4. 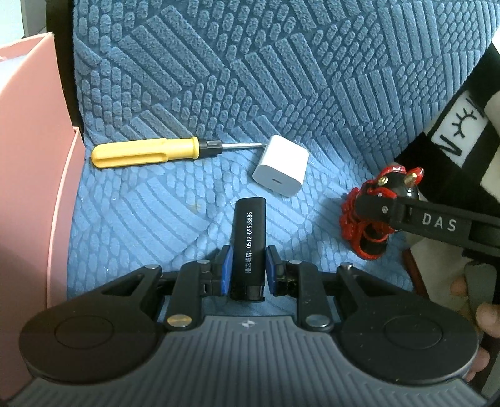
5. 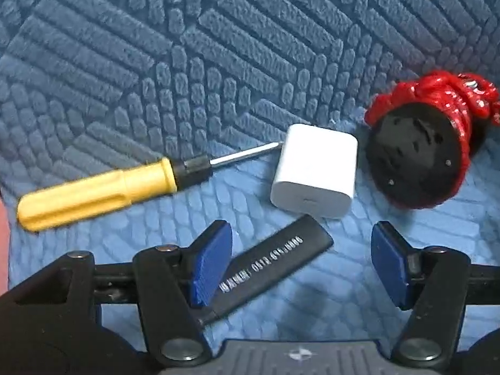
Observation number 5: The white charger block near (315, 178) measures 4 centimetres across.
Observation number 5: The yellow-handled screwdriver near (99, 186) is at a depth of 19 centimetres.
